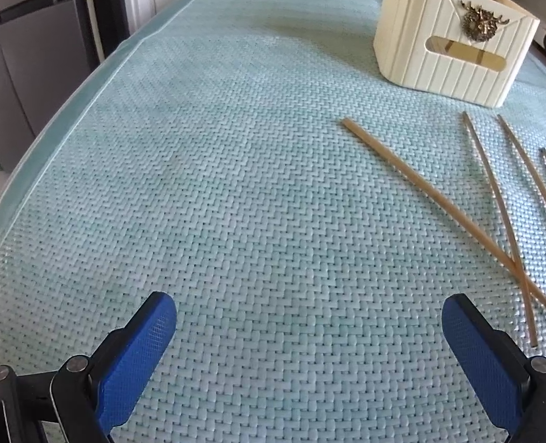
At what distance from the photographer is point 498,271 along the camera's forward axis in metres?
0.17

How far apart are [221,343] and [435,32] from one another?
1.043 ft

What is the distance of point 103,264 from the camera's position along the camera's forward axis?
0.17 m

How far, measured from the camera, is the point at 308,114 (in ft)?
0.86

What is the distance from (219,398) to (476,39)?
35.9cm

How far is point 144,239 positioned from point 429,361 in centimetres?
17.7

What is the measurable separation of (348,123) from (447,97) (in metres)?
0.15

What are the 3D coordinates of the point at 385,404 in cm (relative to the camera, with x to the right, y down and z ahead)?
(5.1, 9.0, 13.0)

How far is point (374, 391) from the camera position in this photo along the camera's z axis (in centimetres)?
13.5

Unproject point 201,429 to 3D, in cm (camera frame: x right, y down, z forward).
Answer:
(-3.5, 9.7, 12.4)

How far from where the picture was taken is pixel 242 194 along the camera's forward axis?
210 millimetres

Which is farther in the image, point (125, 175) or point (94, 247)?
point (125, 175)

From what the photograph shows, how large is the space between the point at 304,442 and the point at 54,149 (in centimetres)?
29.2

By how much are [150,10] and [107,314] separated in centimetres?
84.2

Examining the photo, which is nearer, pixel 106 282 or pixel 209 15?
pixel 106 282

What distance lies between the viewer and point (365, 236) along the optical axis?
19.1 cm

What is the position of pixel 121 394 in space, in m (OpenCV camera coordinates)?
(-0.042, 0.047, 0.071)

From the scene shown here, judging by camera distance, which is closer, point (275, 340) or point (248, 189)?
point (275, 340)

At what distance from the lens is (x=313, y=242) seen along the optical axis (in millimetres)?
188

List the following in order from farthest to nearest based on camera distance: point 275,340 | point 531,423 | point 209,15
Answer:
1. point 209,15
2. point 275,340
3. point 531,423

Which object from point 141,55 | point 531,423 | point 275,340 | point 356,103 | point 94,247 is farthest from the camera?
point 141,55

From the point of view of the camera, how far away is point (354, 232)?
0.632 feet

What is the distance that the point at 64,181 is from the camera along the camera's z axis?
214 millimetres
